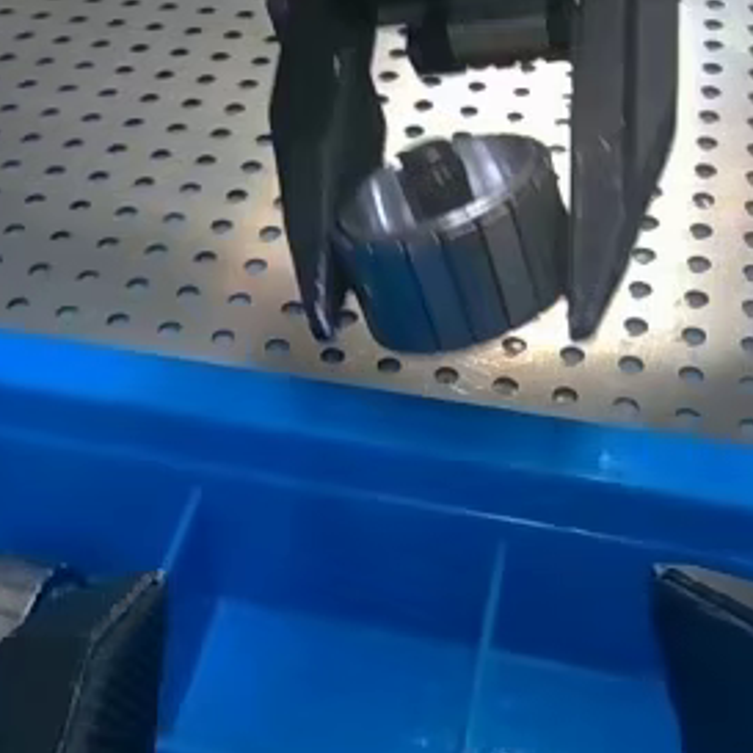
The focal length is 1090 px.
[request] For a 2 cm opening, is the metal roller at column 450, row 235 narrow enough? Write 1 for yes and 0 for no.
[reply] 0
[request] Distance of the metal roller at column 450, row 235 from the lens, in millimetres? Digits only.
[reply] 160
